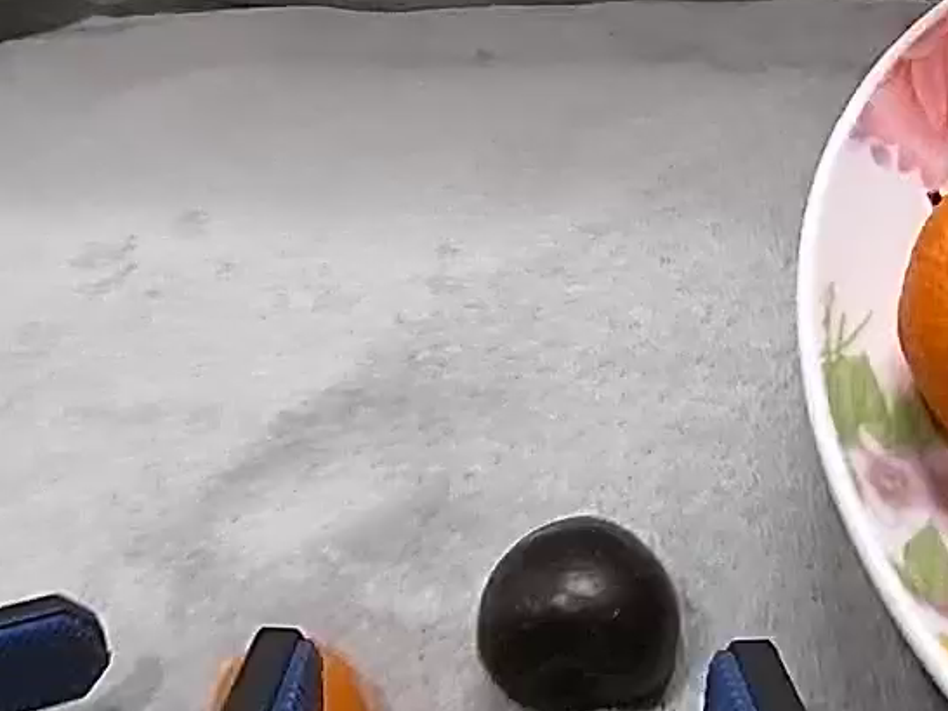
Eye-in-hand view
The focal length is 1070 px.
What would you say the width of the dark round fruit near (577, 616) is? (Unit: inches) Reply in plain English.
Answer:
For the dark round fruit near (577, 616), the width is 1 inch.
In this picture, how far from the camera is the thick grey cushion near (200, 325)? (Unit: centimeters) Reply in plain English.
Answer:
The thick grey cushion near (200, 325) is at a depth of 22 centimeters.
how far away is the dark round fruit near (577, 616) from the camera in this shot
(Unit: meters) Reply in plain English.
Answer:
The camera is separated from the dark round fruit near (577, 616) by 0.13 meters.
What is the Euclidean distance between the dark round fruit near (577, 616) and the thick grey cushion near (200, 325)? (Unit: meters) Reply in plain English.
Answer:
From the dark round fruit near (577, 616) to the thick grey cushion near (200, 325) it is 0.12 meters.
